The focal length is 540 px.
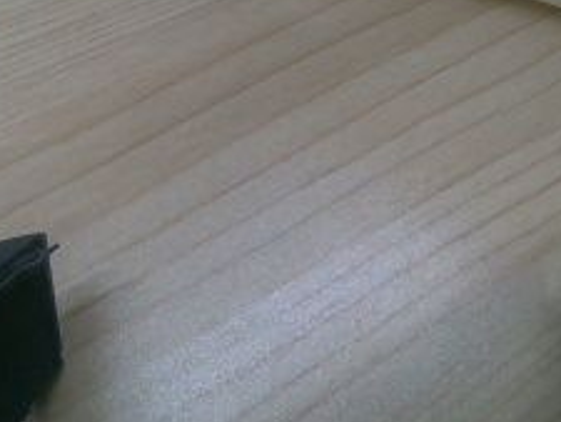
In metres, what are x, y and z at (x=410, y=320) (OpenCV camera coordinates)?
(0.024, 0.021, 0.101)

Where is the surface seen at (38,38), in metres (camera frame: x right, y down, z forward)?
(-0.059, -0.042, 0.130)

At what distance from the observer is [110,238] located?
0.350 feet

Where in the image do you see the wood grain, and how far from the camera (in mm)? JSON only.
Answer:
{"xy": [295, 173], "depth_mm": 115}

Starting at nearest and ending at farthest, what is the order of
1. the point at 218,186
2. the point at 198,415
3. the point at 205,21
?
the point at 198,415
the point at 218,186
the point at 205,21

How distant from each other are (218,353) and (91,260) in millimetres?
31

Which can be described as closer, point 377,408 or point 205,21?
point 377,408

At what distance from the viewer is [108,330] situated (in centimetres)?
9.9

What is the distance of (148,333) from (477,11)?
111 millimetres

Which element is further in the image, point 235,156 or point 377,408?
point 235,156

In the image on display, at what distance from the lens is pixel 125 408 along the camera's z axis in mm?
93

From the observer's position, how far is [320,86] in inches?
4.94

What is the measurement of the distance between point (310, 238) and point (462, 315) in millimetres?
32

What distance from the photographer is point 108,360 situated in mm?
96

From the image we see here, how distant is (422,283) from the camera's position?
0.105 metres

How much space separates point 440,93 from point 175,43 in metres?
0.063

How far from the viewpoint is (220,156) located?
116 millimetres

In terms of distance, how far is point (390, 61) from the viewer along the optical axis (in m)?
0.129
